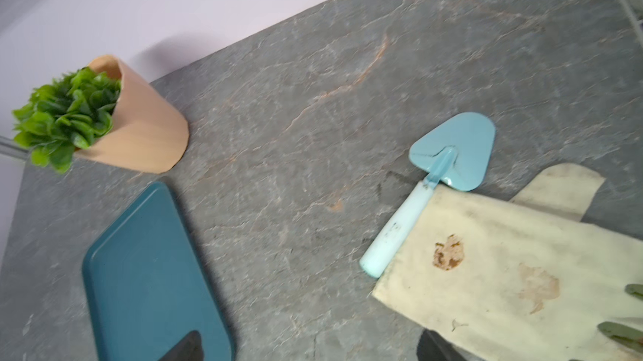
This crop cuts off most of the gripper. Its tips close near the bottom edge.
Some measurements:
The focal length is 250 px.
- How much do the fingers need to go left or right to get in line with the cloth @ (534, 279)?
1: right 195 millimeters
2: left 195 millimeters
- 1: right 195 millimeters
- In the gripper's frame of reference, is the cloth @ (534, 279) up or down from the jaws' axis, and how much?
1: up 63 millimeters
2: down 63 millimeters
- 2: down 63 millimeters
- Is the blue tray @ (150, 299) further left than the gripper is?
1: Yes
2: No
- 1: Yes
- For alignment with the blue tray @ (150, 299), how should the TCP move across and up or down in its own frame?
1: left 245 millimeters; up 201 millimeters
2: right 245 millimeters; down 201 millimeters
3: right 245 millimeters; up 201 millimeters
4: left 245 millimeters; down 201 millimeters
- 4: left 245 millimeters; down 201 millimeters
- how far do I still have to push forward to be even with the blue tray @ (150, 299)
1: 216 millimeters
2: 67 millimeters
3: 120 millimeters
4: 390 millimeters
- 1: 216 millimeters
